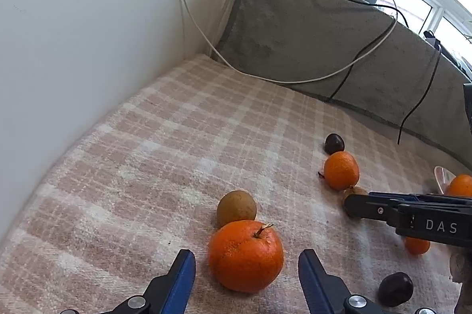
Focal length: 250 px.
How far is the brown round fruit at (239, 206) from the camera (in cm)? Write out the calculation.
Actual span ≈ 2.6 cm
Edges: (216, 212), (255, 202)
Apparent span = √((255 − 216)² + (212 − 202)²) = 40 px
Depth = focal length × actual span / apparent span = 250 × 2.6 / 40 = 16.2 cm
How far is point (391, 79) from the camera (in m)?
0.34
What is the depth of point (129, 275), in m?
0.12
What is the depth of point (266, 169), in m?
0.21
